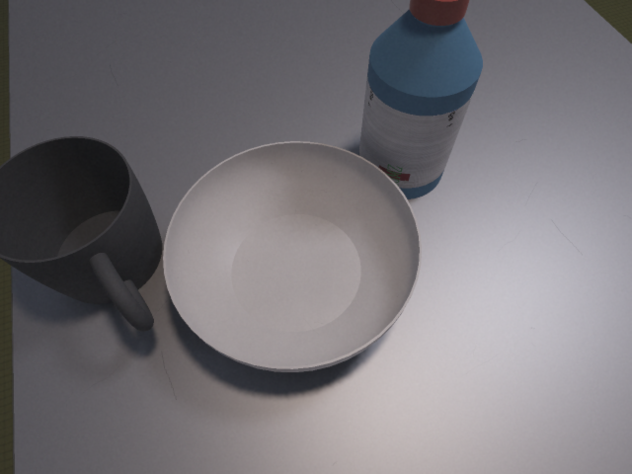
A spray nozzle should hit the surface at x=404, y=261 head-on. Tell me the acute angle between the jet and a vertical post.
57°
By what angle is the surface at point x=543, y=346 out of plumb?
90°
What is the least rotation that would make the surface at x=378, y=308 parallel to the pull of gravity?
50°
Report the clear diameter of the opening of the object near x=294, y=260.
5.9 inches
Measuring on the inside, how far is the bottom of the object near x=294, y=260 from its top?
1.6 inches
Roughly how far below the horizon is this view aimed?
60°
